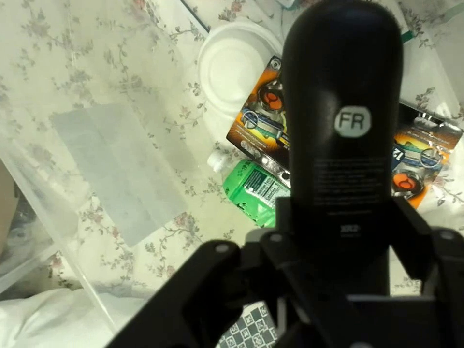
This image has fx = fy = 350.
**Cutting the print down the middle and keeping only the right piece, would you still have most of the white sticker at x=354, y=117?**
yes

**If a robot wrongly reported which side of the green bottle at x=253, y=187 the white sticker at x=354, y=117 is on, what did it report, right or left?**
left

